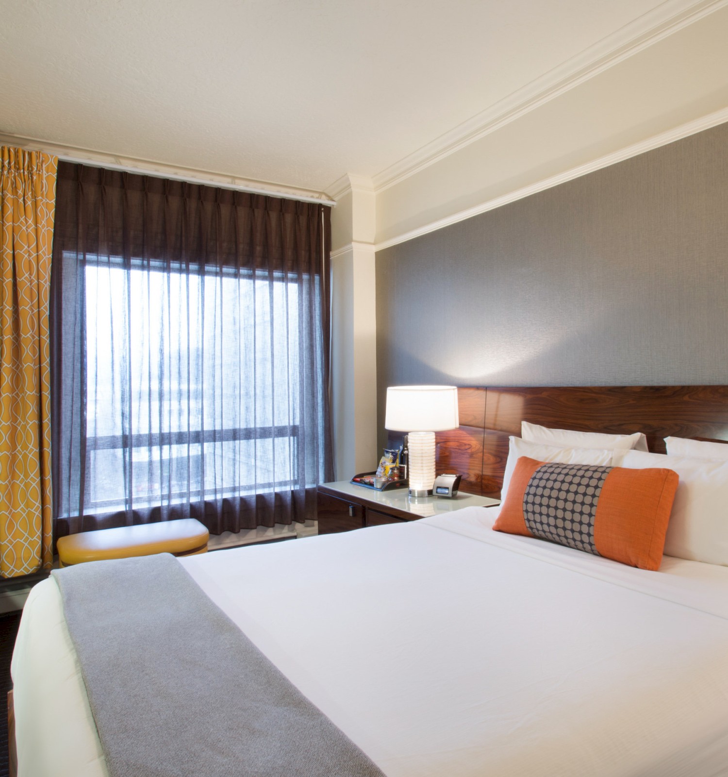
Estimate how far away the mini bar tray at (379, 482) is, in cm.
334.1
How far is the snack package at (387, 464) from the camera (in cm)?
336.9
